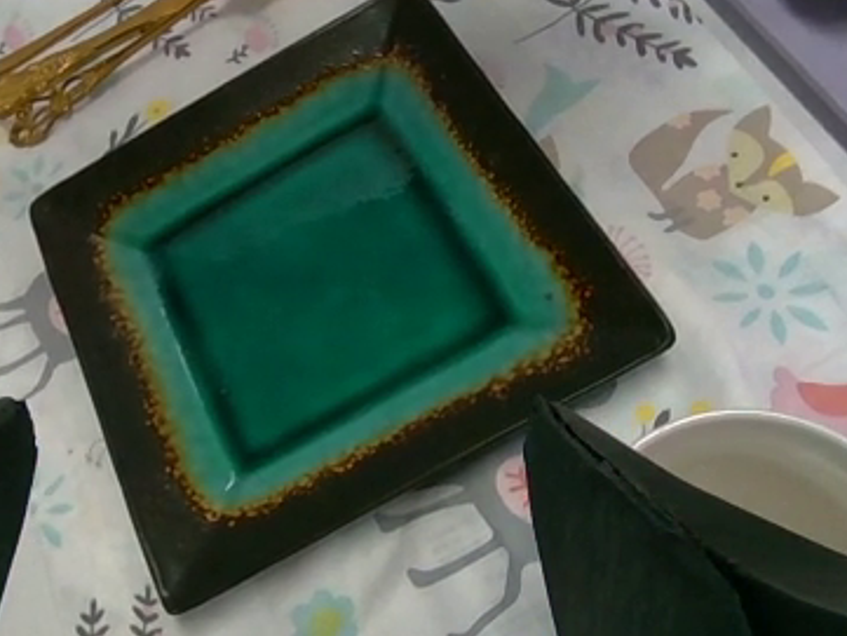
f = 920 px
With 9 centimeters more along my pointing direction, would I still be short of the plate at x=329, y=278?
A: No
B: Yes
B

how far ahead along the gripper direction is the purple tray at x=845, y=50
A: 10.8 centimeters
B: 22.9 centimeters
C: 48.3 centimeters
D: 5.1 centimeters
B

